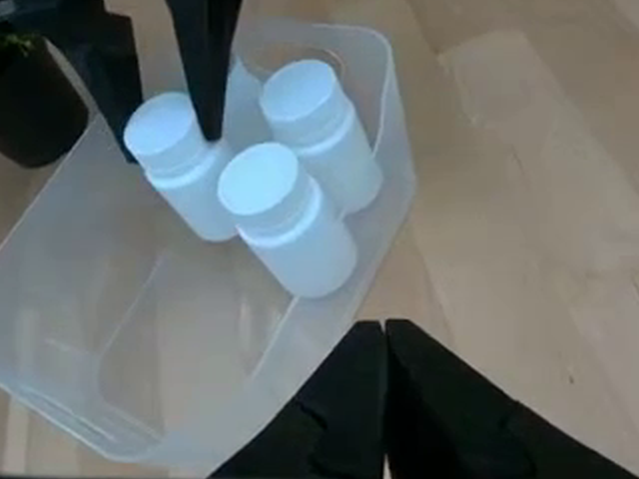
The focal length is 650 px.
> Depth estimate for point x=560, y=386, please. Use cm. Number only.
24.7
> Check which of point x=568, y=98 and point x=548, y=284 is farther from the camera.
point x=568, y=98
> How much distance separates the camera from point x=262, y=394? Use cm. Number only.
28.8
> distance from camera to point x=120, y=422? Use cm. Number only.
30.9
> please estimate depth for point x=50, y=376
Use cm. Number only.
34.0
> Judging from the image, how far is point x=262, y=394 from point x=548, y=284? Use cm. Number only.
13.2
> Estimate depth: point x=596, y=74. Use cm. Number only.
32.0
